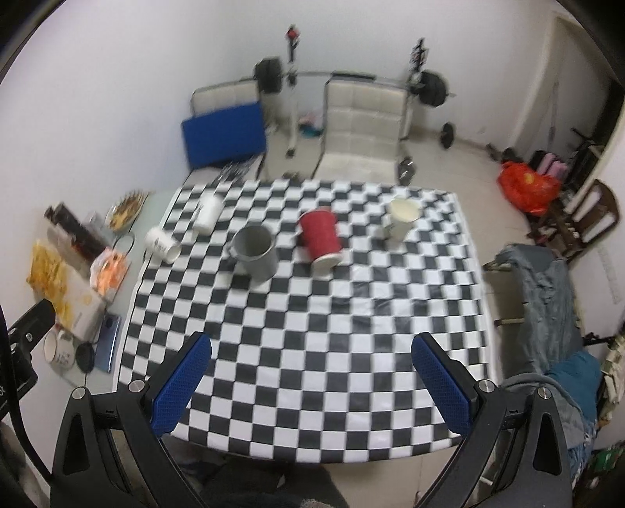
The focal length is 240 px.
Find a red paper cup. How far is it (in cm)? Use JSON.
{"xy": [320, 239], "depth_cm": 49.3}
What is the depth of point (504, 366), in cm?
100.3
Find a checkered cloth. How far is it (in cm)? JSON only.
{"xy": [312, 332], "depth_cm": 46.6}
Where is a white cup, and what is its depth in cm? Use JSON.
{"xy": [402, 218], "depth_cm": 49.6}
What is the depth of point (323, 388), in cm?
41.2
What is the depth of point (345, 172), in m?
1.14
